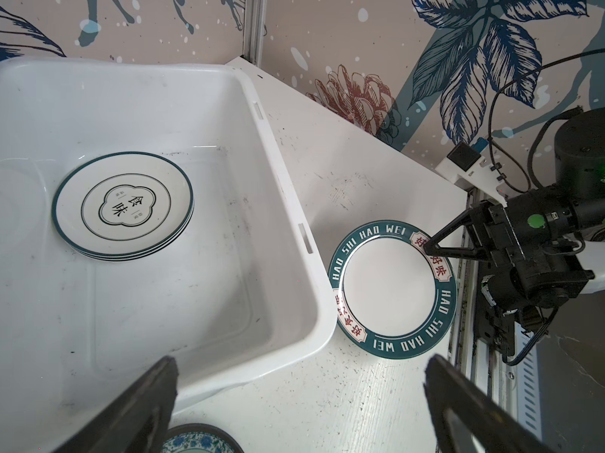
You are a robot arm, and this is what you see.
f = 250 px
3D dist the spot at x=548, y=335 to the spot at x=134, y=103 - 82.7cm
the spot at x=548, y=335 distance from viewpoint - 49.4cm
d(the spot at x=422, y=20, the spot at x=602, y=164) - 44.5cm
measured depth of the spot at x=134, y=103 - 39.4cm
